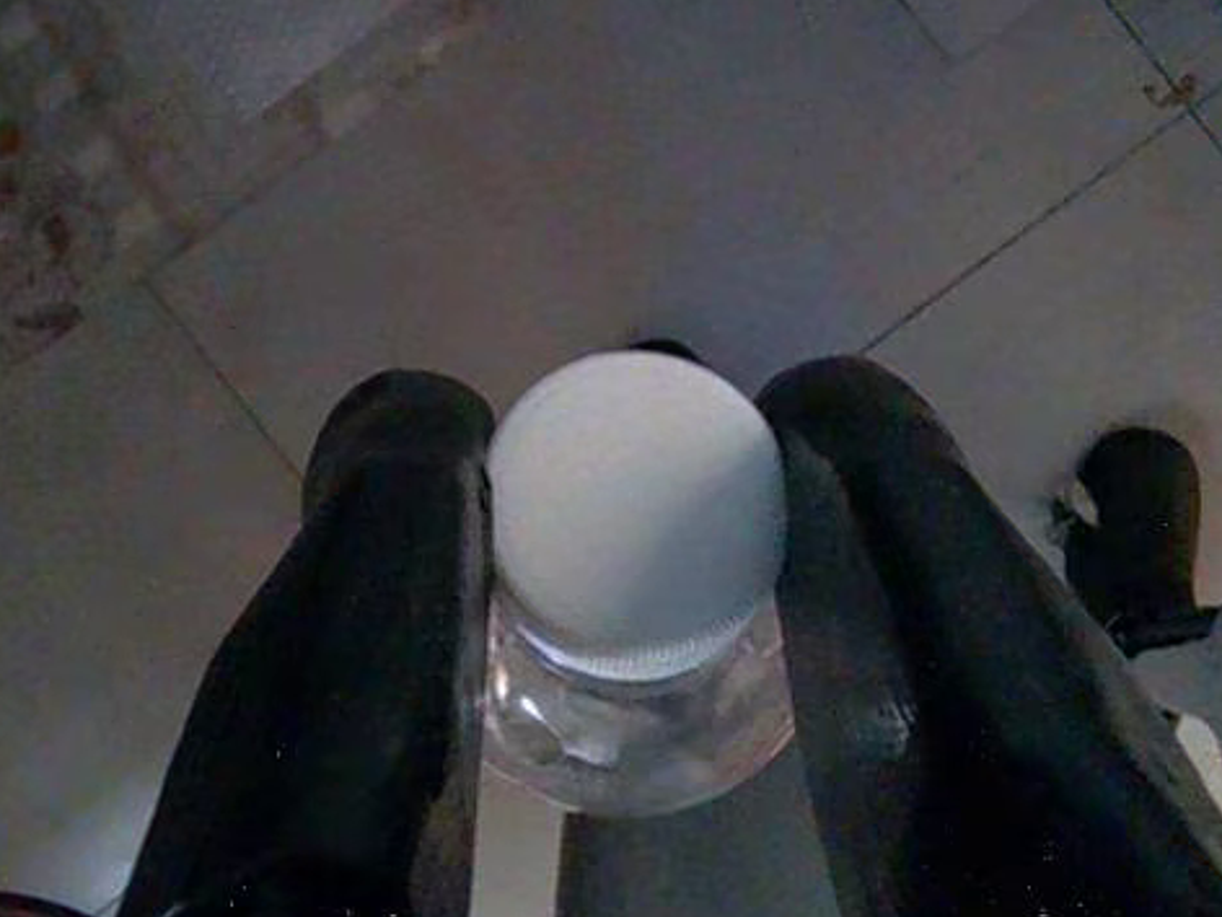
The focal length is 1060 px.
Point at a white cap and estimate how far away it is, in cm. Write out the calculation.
Position in the image: (640, 521)
Edge pixels: (624, 354), (654, 679)
Apparent span = sqrt((654 - 624)**2 + (679 - 354)**2) = 326 px
Actual span ~ 2.7 cm
Depth = focal length * actual span / apparent span = 1060 * 2.7 / 326 = 8.8 cm
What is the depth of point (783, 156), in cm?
61.9
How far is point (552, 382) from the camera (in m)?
0.092
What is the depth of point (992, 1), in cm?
53.0
